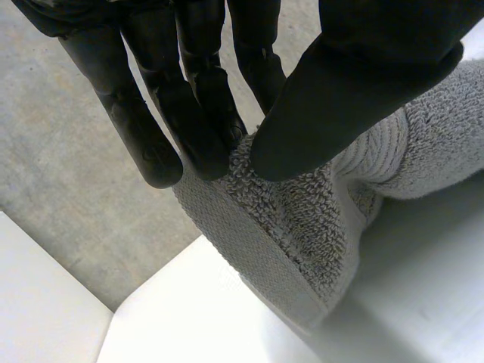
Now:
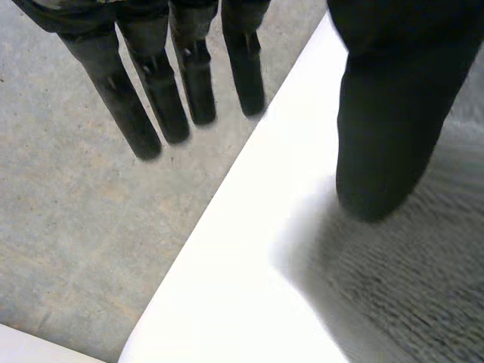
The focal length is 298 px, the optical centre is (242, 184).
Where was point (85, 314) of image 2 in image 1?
[104, 268]
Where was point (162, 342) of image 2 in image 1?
[158, 308]
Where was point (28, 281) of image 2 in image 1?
[75, 231]
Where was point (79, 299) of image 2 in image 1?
[104, 256]
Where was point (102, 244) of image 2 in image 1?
[133, 223]
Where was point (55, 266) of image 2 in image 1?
[96, 227]
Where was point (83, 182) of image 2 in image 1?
[136, 174]
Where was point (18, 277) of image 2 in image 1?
[70, 226]
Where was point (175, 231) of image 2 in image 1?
[188, 230]
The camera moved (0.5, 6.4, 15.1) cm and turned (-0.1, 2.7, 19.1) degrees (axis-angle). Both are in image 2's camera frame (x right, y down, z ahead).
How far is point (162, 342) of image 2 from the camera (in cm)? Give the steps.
Match in image 1: (158, 308)
Lens distortion: small
Corrected for the turn = (158, 308) rotated by (0.1, -2.7, -19.1) degrees = (189, 332)
Disparity in x = 189 - 162 = 27 px
Pixels from centre = 189 - 242 = -53 px
Depth = (focal length * move right - pixels from centre * move ahead) / disparity = (298 * 0.5 - (-53) * 15.1) / 27 = (149 - (-800.3)) / 27 = 949.3 / 27 = 35.2 cm
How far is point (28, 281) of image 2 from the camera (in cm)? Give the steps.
Match in image 1: (75, 231)
Lens distortion: small
Corrected for the turn = (75, 231) rotated by (0.1, -2.7, -19.1) degrees = (82, 287)
Disparity in x = 82 - 28 = 54 px
Pixels from centre = 82 - 242 = -160 px
Depth = (focal length * move right - pixels from centre * move ahead) / disparity = (298 * 0.5 - (-160) * 15.1) / 54 = (149 - (-2416)) / 54 = 2565 / 54 = 47.5 cm
